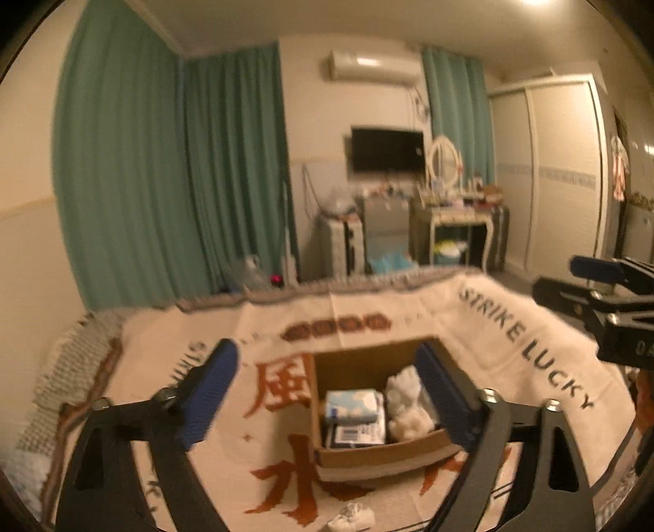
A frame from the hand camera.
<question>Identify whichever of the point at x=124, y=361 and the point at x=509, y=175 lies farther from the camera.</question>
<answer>the point at x=509, y=175</answer>
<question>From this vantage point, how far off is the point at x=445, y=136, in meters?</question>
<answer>roughly 2.0 metres</answer>
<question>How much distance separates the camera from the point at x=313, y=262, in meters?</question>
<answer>roughly 2.4 metres</answer>
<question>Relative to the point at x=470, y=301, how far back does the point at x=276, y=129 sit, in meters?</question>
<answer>roughly 1.4 metres</answer>
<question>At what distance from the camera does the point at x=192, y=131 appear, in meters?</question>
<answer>roughly 1.7 metres</answer>
